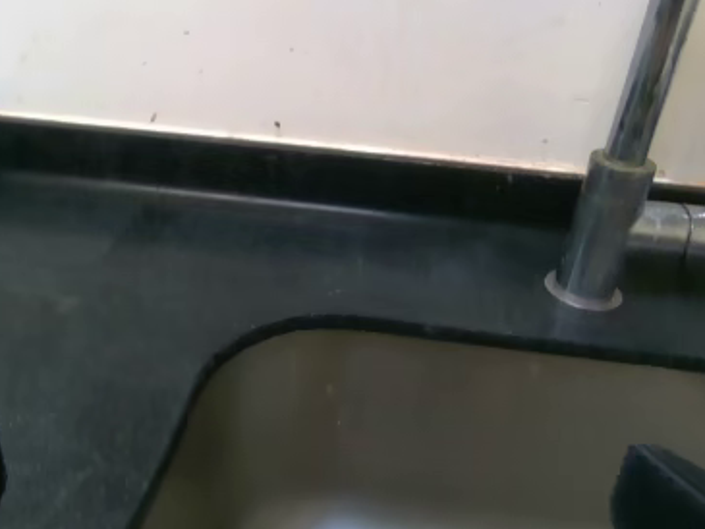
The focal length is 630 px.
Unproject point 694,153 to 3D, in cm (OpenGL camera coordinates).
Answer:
(24.9, 8.2, -47.6)

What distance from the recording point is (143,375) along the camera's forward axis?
322mm

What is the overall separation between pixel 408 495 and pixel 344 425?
0.166 feet

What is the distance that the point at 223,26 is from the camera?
0.44 meters

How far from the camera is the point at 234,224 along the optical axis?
18.12 inches

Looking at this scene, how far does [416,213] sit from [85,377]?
272 mm

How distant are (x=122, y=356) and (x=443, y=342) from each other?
182mm

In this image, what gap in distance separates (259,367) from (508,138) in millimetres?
256

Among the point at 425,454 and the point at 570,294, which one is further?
the point at 570,294

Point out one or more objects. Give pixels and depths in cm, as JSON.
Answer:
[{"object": "tap", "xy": [649, 103], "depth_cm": 35.3}, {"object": "steel sink", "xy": [466, 450], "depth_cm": 36.4}]

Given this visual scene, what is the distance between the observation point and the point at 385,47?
0.45 metres

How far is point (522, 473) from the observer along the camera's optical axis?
0.36 meters

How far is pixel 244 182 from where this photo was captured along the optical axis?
0.49m

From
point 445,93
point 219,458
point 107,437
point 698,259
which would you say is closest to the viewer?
point 107,437

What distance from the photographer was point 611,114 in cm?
46.2

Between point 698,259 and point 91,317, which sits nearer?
point 91,317

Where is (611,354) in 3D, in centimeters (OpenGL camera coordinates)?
(14.8, -5.1, -37.7)

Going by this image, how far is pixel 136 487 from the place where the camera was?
26.5cm
